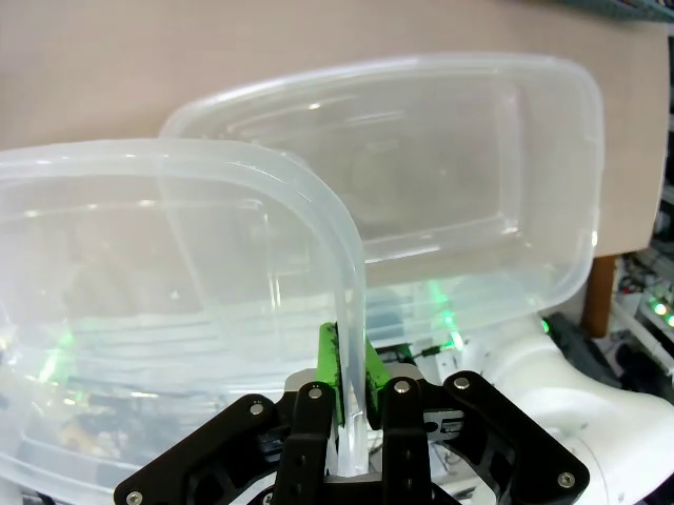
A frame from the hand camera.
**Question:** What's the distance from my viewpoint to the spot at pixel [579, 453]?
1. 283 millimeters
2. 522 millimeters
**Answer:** 1. 283 millimeters

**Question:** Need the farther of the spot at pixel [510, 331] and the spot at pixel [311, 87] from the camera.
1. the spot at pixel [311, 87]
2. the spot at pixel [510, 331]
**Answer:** 2. the spot at pixel [510, 331]

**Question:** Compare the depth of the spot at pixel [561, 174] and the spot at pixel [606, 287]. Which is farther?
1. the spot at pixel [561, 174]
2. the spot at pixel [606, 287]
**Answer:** 2. the spot at pixel [606, 287]

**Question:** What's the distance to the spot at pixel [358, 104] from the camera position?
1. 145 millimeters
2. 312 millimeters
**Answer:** 2. 312 millimeters

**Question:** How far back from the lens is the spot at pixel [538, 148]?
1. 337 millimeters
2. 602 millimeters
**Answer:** 1. 337 millimeters

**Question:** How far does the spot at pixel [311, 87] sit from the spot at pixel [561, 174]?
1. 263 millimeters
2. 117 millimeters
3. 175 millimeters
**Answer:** 1. 263 millimeters

